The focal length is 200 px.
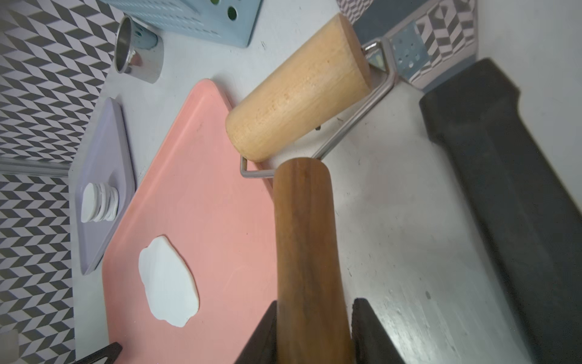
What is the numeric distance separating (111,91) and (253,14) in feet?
1.423

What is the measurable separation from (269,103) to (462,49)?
0.326ft

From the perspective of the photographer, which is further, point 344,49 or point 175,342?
point 175,342

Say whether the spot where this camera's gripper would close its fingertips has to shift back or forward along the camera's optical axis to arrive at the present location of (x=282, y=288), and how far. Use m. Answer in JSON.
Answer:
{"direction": "back", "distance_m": 0.021}

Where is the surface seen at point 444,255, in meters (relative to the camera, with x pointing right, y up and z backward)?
(0.072, -0.031, -0.102)

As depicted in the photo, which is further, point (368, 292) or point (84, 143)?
point (84, 143)

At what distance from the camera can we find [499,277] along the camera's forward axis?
8.5cm

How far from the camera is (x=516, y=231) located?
3.12 inches

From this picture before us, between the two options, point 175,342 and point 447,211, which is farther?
point 175,342

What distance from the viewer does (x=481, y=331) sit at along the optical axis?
0.093 meters

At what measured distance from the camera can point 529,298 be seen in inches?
3.03

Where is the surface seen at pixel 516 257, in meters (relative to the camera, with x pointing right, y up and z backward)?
(0.084, -0.025, -0.079)

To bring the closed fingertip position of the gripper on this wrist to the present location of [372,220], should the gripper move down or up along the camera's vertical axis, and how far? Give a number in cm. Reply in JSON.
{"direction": "up", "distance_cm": 3.4}

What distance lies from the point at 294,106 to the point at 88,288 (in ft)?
2.092

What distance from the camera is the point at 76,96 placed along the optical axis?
487 millimetres

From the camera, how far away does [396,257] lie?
0.373 feet

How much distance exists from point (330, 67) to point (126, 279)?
412mm

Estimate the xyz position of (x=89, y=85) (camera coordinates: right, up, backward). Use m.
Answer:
(-0.496, 0.226, -0.476)

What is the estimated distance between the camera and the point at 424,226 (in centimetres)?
10.8

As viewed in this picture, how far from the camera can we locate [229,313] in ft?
0.617

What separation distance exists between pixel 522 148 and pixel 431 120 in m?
0.033

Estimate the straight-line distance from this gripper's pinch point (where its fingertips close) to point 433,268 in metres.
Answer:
0.065

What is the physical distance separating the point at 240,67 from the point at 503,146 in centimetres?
20.1

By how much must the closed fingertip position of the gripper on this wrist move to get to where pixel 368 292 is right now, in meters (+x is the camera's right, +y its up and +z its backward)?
(0.034, -0.006, -0.026)

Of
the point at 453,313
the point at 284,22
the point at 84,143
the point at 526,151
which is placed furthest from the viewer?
the point at 84,143

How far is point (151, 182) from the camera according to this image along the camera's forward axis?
280mm

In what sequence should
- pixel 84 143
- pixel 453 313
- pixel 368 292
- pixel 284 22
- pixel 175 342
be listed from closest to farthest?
pixel 453 313, pixel 368 292, pixel 284 22, pixel 175 342, pixel 84 143
